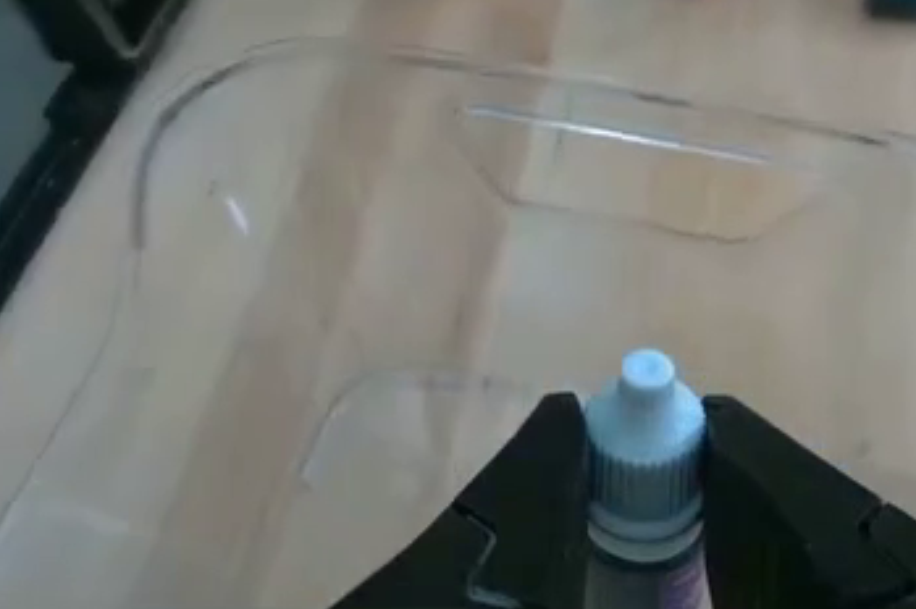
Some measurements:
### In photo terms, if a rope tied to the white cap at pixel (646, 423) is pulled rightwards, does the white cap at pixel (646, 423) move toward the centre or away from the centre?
away from the centre

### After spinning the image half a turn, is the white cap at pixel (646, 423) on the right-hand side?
no

